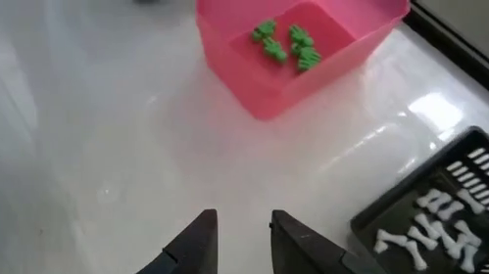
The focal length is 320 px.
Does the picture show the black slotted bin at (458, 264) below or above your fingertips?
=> below
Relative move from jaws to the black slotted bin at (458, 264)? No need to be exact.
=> right: 20 centimeters, down: 11 centimeters, forward: 14 centimeters
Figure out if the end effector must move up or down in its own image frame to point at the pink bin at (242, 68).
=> up
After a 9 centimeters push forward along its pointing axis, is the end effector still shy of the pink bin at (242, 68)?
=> yes
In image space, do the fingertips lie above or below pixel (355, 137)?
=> below
